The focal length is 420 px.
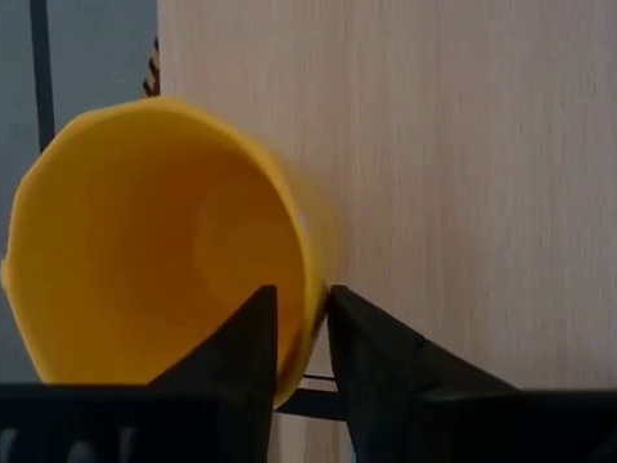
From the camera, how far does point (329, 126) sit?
175mm

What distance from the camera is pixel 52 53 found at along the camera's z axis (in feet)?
4.10

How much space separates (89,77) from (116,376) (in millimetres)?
1365

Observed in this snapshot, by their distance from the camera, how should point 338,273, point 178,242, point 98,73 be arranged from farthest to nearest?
point 98,73 → point 338,273 → point 178,242

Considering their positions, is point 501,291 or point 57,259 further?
point 501,291

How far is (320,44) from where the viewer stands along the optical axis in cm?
17.4

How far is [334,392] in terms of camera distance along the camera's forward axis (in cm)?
18.6

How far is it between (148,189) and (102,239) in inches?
0.87

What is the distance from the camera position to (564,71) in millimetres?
159

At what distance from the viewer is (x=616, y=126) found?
157 mm

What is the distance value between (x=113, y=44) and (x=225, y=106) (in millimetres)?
1249

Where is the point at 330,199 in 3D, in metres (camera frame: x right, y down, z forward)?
(0.009, -0.013, 0.177)

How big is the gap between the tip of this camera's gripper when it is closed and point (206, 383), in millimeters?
54

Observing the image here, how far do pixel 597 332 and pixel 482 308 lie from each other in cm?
3.9

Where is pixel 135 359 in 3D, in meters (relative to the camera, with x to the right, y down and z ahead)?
(-0.057, 0.042, 0.131)

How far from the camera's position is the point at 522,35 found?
0.16 metres

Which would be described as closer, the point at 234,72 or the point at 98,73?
the point at 234,72

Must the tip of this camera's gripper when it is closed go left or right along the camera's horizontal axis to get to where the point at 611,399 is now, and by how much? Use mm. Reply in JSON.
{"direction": "right", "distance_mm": 25}

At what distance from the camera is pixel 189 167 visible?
13.9cm

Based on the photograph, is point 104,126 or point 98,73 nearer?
point 104,126

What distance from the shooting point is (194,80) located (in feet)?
0.61

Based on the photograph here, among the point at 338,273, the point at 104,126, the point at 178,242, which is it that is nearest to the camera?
the point at 104,126

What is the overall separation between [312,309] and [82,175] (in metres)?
0.08

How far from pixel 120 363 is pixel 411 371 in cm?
10.0

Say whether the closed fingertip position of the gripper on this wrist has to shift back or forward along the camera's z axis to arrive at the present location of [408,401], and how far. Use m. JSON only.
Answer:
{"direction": "back", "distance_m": 0.049}

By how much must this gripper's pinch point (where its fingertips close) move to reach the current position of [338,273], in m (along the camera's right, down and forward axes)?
(0.012, -0.002, 0.068)

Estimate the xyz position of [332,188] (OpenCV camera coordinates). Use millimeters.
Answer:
(10, -18, 177)
